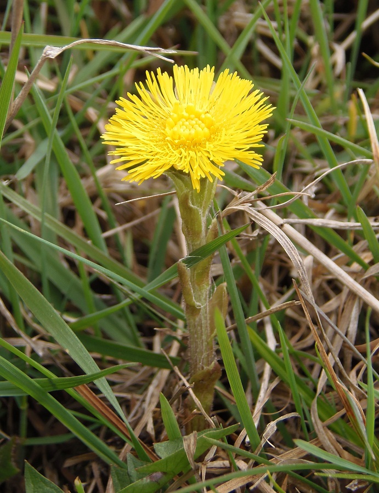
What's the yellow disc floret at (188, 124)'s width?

Close to 2.9 centimeters.

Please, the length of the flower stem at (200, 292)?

Roughly 4.4 centimeters.

